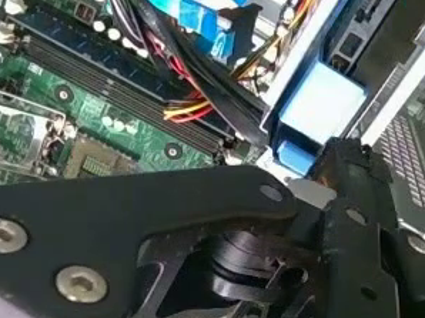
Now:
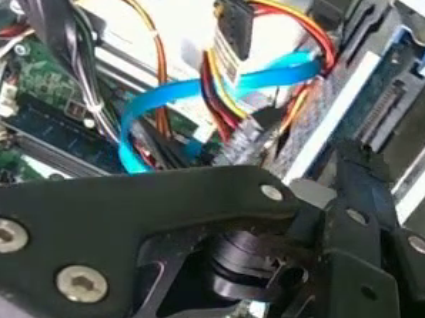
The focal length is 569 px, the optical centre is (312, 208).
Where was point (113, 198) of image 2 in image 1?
on the gripper
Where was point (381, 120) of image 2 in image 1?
out of view
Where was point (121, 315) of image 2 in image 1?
on the gripper
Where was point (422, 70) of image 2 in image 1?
out of view
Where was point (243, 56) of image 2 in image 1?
out of view
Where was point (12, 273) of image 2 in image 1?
on the gripper
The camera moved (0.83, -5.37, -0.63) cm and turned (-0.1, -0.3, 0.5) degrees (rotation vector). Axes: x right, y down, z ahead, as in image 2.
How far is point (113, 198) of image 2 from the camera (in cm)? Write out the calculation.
Match in image 1: it moves with the camera, so can't triangulate
Depth by eye: about 8.7 cm
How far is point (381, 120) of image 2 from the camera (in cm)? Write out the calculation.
Match in image 1: out of view, so can't triangulate
Depth by eye: about 18.6 cm
